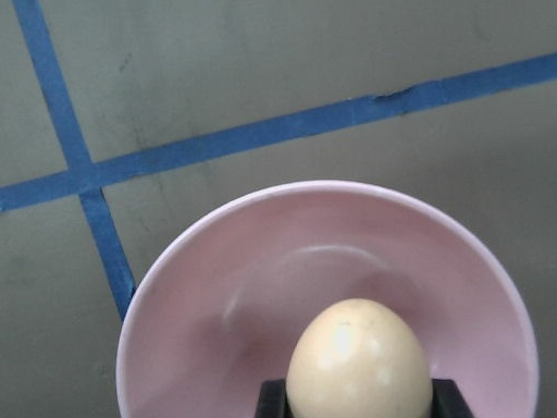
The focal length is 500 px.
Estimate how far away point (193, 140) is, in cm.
20.2
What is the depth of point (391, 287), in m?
0.202
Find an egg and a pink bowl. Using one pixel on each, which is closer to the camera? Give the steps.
Egg: pixel (357, 377), depth: about 13.1 cm
Pink bowl: pixel (222, 308), depth: about 20.2 cm
Compare the depths: 13.1 < 20.2
Closer: egg
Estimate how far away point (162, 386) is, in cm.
17.8
